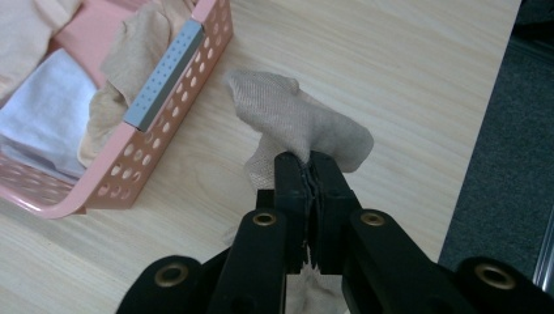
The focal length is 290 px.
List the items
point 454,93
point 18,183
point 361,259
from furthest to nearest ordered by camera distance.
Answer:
point 454,93 > point 18,183 > point 361,259

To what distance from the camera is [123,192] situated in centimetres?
21.1

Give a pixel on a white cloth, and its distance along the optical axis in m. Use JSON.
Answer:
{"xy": [39, 118], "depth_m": 0.223}

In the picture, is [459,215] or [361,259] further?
[459,215]

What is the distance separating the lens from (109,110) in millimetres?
226

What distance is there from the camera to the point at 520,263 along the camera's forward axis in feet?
2.884

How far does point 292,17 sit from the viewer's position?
0.925 feet

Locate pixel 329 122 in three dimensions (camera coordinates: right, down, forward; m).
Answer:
(0.025, -0.016, 0.134)

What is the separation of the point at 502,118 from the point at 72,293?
49.17 inches

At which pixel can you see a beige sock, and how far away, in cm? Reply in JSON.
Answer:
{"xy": [297, 121], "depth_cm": 11.5}

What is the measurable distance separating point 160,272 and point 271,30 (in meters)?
0.265

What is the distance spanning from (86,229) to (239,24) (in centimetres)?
22.9

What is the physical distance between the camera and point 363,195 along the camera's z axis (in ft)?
0.786

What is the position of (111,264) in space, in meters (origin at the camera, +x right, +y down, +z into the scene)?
(-0.131, 0.086, 0.223)

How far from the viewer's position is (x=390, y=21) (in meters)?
0.282

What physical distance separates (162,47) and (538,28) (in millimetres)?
1330

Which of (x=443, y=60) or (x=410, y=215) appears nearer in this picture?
(x=410, y=215)

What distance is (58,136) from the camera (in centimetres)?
22.7

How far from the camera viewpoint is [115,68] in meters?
0.216
